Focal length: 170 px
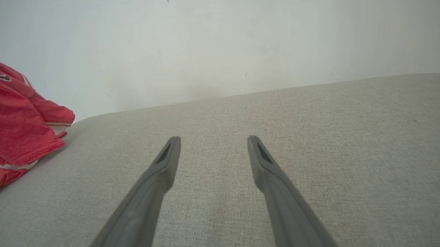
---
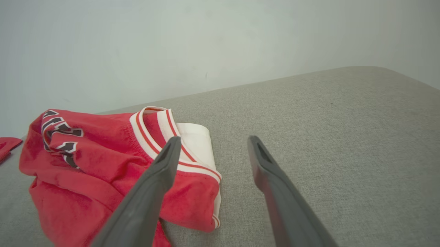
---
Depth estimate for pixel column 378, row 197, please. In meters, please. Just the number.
0.139
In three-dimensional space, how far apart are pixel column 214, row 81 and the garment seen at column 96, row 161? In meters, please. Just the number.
0.451
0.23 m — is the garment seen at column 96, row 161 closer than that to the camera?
yes
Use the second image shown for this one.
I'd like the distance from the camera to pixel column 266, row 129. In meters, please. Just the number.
0.231
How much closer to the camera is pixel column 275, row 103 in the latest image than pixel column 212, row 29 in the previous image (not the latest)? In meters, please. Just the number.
0.175
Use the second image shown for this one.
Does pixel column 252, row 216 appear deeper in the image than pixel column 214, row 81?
no
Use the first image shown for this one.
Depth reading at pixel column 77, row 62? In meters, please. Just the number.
0.598
